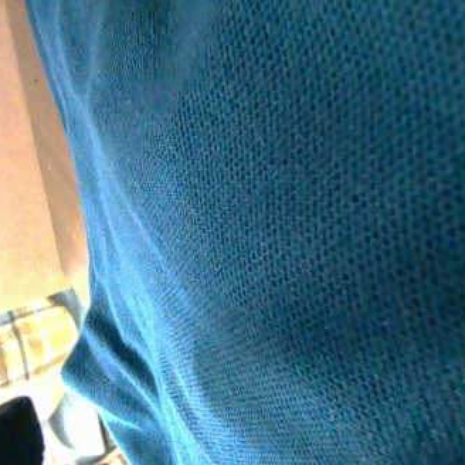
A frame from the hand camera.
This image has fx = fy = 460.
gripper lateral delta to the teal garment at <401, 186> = right: 1.9 cm
